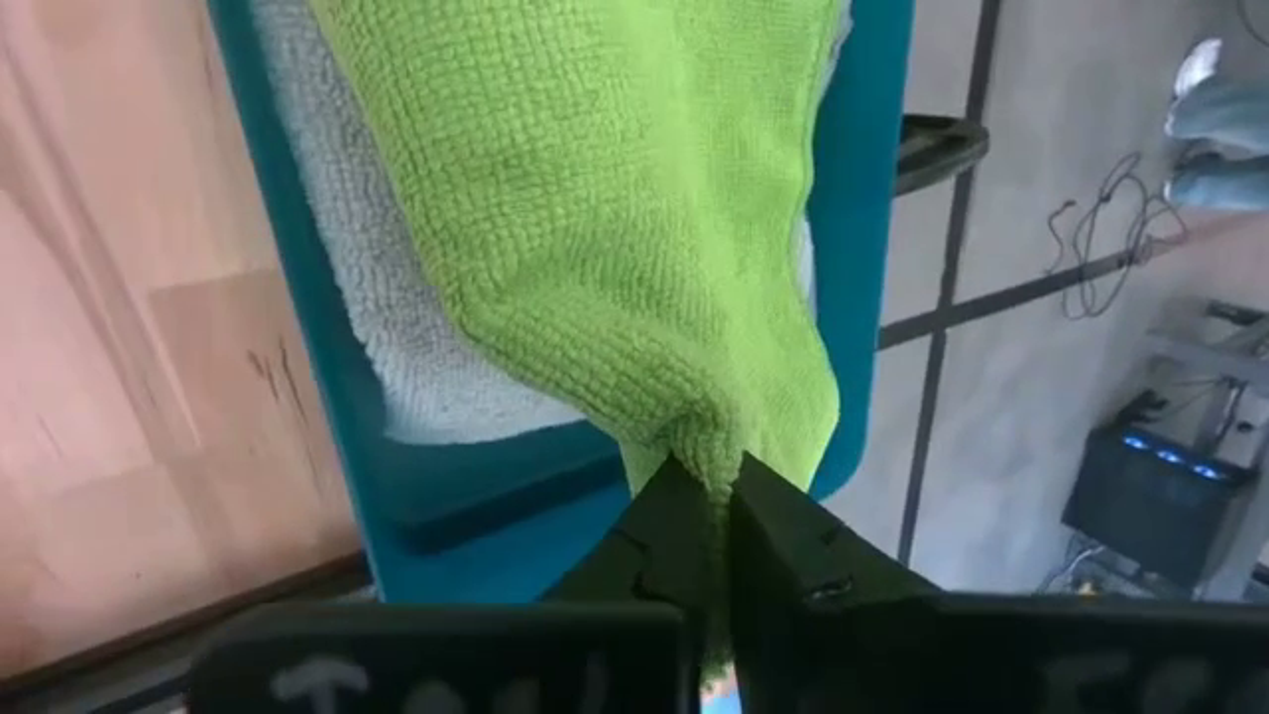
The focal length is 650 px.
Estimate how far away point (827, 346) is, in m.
0.255
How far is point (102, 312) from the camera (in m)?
0.173
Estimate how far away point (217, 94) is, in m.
0.170
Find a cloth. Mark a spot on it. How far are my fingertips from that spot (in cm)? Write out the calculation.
Where the fingertips would meet: pixel (700, 468), depth ≈ 10.9 cm
Cloth: pixel (1218, 112), depth ≈ 200.9 cm
Ahead = object depth − fingertip depth = 200.9 − 10.9 = 190.0 cm
Right of the fingertips ≈ 181.6 cm
Down from the fingertips ≈ -79.4 cm
Straight-line distance = √(ahead² + right² + down²) = √(190.0² + 181.6² + (-79.4)²) = 274.6 cm
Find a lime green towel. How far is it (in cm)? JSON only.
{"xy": [627, 187], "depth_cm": 11.8}
